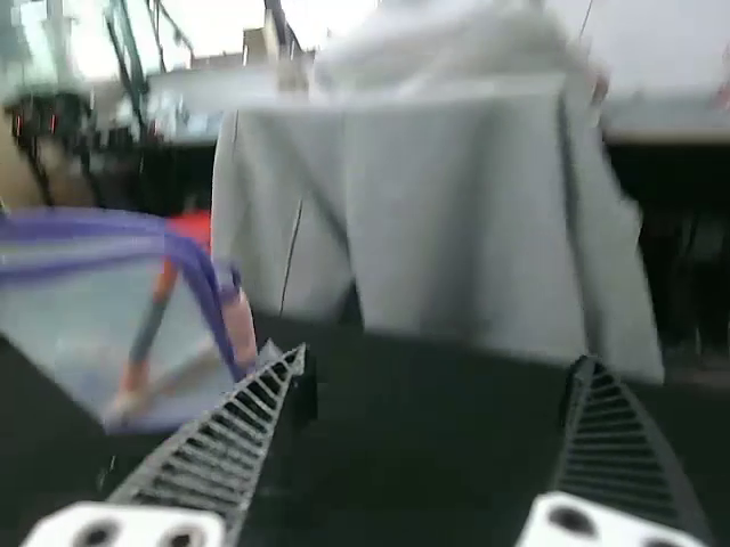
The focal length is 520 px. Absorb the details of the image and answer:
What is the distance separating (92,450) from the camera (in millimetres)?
460

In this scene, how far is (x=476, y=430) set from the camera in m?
0.404

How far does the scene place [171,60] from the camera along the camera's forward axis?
2390mm

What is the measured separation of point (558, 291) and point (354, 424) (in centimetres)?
25.9

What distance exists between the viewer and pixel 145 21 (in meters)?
2.344

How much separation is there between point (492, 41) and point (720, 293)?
130.3cm

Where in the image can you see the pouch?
(103, 309)

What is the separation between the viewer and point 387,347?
1.708 ft

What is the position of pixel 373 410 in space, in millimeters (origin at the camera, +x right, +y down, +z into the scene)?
(13, 123, 443)

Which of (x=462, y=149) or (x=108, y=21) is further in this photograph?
(x=108, y=21)

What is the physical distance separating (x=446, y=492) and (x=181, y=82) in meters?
2.326

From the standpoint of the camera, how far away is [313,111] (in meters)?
0.633

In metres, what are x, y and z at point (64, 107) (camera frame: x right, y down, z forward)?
(-1.259, -0.685, 2.229)

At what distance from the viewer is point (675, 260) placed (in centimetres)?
154.1

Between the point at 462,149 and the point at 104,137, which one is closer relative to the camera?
the point at 462,149

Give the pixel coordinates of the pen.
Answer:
(149, 331)

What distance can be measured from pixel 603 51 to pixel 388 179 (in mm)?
1327

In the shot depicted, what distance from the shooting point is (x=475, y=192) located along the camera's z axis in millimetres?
574
